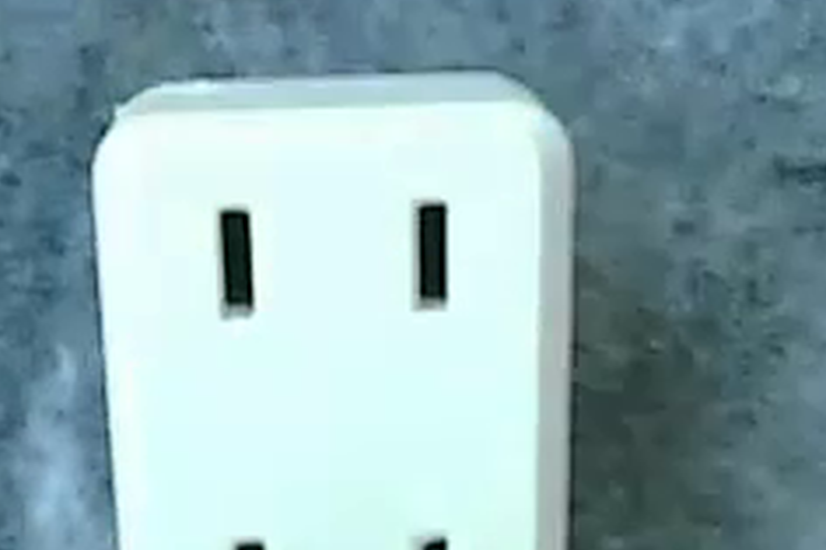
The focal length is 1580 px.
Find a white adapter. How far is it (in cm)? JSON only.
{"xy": [337, 264], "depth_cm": 10.5}
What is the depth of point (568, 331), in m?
0.11
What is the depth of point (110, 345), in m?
0.11
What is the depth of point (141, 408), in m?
0.11
